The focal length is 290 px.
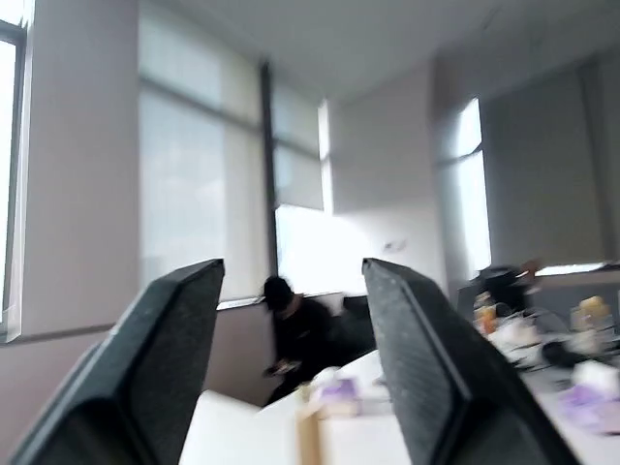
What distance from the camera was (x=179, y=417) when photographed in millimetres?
68

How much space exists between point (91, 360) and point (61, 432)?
0.50 inches

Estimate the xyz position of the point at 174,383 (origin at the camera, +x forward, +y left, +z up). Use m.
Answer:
(0.066, 0.029, -0.030)

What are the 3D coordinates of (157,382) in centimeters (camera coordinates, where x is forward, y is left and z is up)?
(6.1, 3.0, -2.7)

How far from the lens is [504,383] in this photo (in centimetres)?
5.3

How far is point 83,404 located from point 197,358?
0.096 feet

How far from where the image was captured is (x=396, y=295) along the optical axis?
0.071 m

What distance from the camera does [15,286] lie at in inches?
40.07

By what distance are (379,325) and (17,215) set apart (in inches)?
56.69

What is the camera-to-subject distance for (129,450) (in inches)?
2.20

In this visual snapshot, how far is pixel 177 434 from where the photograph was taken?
68 millimetres

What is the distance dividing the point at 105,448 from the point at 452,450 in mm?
64

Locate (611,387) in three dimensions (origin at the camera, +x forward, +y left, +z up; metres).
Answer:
(0.549, -0.587, -0.264)

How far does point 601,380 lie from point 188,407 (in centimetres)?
81.1

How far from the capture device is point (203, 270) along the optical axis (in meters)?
0.085

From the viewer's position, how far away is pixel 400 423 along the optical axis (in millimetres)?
71

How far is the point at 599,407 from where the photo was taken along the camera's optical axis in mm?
543
